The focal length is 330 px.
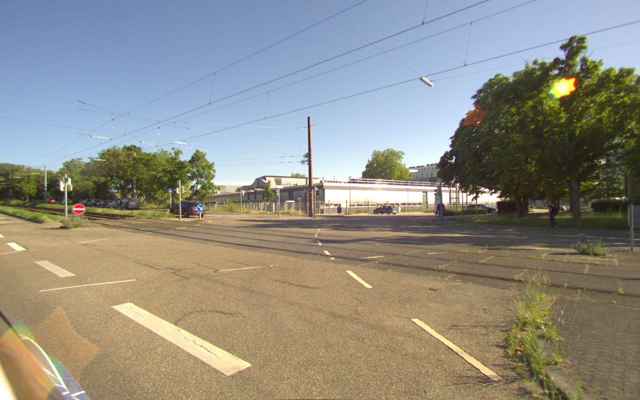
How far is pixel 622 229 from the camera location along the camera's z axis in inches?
760

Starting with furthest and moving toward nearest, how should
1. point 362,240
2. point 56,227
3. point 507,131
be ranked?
point 507,131 → point 56,227 → point 362,240

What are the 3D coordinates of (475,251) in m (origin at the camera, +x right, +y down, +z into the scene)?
(4.82, 1.55, 10.01)

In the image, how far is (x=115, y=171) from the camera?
7226 centimetres

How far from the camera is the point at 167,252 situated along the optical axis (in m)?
10.8

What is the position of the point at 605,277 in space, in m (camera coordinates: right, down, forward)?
(5.69, 1.50, 6.51)

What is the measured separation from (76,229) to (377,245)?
17.7 meters

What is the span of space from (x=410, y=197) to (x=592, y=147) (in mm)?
57115

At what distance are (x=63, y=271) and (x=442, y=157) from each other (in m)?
28.9

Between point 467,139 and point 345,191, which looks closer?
point 467,139

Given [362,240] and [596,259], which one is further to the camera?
[362,240]

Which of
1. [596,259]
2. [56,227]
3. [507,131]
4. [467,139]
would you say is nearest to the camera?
[596,259]

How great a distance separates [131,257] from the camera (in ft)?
31.6

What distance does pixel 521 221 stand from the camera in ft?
77.3

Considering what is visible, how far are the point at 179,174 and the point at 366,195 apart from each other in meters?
36.0

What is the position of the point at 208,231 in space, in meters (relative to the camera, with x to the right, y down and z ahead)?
(-5.96, 1.78, 18.59)

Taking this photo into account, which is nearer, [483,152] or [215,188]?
[483,152]

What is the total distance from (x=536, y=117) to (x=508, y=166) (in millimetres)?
3826

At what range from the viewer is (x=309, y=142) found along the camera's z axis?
124 feet

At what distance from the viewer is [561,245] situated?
11.8 metres

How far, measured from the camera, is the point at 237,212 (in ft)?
155

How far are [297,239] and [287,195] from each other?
58.5m

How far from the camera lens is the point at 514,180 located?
2923cm
